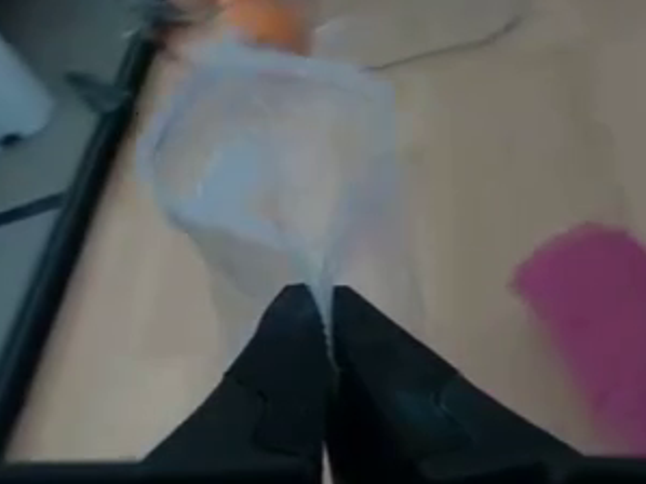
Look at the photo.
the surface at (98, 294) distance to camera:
445 millimetres
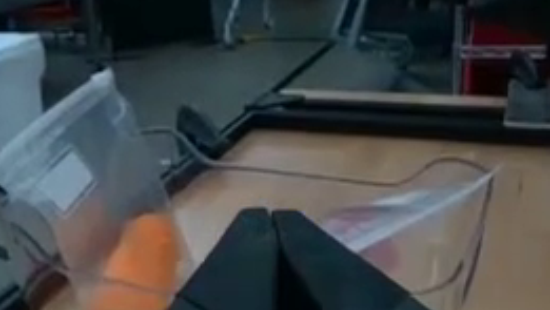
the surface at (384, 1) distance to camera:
3167 millimetres
